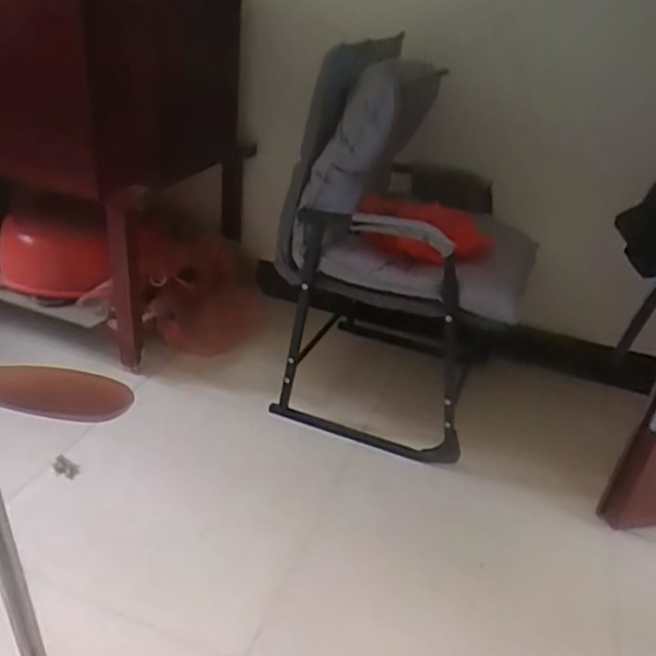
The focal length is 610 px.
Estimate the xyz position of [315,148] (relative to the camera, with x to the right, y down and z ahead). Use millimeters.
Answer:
(-32, -446, 1508)

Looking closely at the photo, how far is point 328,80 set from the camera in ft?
4.513

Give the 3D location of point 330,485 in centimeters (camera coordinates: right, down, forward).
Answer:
(0.5, 37.9, 145.9)

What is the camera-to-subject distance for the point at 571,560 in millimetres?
1258

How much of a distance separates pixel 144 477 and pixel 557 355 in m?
1.265

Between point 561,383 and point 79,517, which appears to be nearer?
point 79,517

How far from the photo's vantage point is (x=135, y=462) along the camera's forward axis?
1535 millimetres

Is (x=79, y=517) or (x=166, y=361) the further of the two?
(x=166, y=361)

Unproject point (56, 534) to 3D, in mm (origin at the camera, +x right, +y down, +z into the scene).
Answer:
(-600, 458, 1341)

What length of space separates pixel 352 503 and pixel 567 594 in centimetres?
48.1

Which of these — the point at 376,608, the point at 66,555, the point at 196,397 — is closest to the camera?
the point at 376,608

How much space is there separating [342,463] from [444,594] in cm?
44.3

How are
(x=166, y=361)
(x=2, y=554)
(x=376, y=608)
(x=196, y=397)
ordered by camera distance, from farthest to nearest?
(x=166, y=361) → (x=196, y=397) → (x=376, y=608) → (x=2, y=554)

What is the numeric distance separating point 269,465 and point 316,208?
0.654 metres

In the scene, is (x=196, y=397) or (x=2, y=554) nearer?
(x=2, y=554)

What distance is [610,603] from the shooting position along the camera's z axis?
1.177m

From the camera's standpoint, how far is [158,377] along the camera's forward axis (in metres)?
1.891

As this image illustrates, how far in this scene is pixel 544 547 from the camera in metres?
1.277

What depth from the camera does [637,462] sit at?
1.346 metres

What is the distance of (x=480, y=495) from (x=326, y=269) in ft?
2.073

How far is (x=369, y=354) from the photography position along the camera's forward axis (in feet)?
6.815

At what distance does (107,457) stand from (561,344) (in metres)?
1.344

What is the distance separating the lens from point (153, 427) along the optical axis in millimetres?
1604
